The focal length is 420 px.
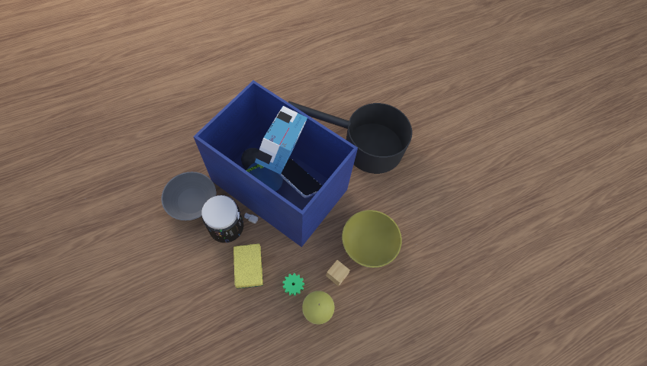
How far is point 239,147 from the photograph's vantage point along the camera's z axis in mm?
1123

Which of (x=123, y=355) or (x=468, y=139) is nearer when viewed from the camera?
(x=123, y=355)

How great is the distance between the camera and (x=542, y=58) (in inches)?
54.02

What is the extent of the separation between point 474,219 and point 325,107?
0.524 metres

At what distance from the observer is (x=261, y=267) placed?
39.15 inches

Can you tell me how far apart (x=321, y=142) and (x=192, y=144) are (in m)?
0.391

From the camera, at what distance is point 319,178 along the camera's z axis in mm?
1131

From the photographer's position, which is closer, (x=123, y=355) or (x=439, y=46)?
(x=123, y=355)

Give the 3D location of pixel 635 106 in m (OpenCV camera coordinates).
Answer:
(0.969, -0.238, 1.305)

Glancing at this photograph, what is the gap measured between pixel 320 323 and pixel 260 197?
1.021ft

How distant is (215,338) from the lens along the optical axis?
943 mm

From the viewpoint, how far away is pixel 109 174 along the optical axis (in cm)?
110.4

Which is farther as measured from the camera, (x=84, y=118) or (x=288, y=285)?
(x=84, y=118)

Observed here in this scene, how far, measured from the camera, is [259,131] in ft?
3.825

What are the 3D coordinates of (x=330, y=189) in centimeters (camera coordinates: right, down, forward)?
(1.6, 1.5, 93.9)

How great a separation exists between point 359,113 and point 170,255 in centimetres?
61.1

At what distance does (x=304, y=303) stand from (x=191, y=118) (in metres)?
0.617

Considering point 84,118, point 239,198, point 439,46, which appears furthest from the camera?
point 439,46

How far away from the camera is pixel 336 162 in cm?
102.8

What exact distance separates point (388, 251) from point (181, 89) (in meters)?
0.755

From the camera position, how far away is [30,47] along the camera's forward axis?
4.176 feet

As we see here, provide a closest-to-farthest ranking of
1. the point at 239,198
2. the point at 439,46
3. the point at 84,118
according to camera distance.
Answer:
1. the point at 239,198
2. the point at 84,118
3. the point at 439,46

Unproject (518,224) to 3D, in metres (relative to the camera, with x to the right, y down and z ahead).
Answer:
(0.514, 0.110, 1.107)
